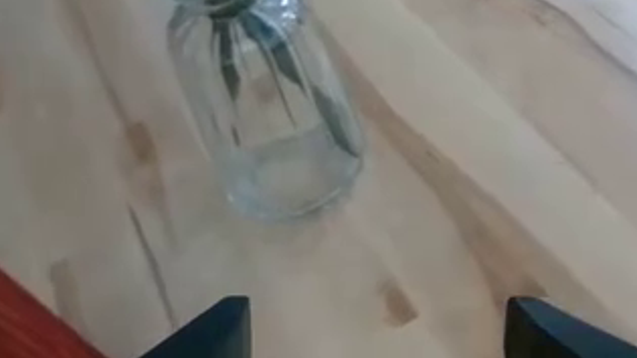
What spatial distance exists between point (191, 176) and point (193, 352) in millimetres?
243

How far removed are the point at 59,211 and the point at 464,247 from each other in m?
0.196

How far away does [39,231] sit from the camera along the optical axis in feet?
1.047

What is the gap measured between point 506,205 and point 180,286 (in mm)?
141

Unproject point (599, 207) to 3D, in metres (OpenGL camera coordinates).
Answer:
(0.111, -0.011, -0.257)

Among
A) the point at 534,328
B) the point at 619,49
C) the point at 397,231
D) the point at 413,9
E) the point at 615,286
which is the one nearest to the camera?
the point at 534,328

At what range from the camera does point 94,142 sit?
351 millimetres

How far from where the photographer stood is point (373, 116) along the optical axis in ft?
1.035

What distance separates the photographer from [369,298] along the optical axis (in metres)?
0.256

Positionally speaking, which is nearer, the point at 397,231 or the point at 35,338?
the point at 35,338

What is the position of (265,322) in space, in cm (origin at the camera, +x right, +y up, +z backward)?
(-2.1, -5.7, -25.9)

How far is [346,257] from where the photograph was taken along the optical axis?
0.884 feet

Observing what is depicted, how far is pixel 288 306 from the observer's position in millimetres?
261

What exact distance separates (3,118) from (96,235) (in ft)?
0.405

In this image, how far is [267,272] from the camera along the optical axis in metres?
0.274

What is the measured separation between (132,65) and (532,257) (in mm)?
252

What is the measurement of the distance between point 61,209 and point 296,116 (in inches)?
5.68

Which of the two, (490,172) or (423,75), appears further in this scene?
(423,75)

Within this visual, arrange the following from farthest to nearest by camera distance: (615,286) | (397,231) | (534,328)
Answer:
1. (397,231)
2. (615,286)
3. (534,328)

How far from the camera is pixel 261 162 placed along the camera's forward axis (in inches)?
10.36

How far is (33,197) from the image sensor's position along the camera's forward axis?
0.336 m

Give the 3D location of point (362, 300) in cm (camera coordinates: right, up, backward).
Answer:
(1.8, -4.8, -25.6)
